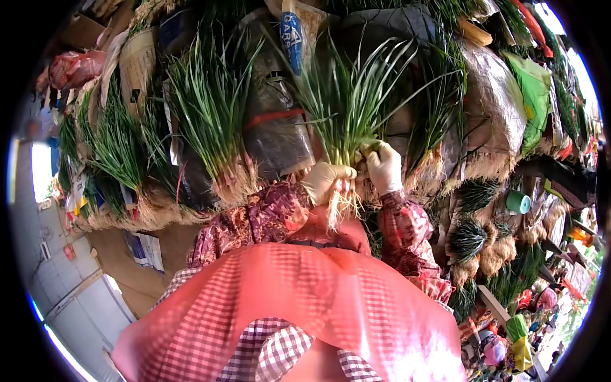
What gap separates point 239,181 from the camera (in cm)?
53.0

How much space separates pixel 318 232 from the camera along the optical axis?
0.423m

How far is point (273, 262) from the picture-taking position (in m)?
0.227

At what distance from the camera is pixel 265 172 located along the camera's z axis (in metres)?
0.544

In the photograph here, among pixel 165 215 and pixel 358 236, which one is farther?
pixel 165 215

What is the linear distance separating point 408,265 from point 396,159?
0.207m

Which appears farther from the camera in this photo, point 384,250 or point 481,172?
point 481,172

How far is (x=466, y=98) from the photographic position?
38.7 centimetres

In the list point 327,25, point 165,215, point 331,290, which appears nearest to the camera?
point 331,290

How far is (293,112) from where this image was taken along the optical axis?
1.580ft

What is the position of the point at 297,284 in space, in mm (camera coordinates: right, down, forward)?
(-17, 106, 200)

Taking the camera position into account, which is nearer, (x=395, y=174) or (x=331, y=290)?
(x=331, y=290)

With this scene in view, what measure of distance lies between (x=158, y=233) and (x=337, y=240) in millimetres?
1908

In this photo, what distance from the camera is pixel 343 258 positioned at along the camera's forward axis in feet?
0.800

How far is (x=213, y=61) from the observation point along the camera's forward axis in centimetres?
41.2

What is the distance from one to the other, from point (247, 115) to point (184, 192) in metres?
0.357

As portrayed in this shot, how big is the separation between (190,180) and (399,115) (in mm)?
649

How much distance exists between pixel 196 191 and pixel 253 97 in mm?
335

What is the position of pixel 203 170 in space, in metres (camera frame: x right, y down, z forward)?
(-0.331, -0.061, 0.526)

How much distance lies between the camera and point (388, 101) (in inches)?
17.91

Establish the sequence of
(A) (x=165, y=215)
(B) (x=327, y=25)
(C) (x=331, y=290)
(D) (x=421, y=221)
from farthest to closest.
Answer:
(A) (x=165, y=215)
(B) (x=327, y=25)
(D) (x=421, y=221)
(C) (x=331, y=290)

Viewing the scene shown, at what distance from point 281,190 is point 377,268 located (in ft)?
0.672

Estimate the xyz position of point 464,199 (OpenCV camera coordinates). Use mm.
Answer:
(1171, 75, 1166)
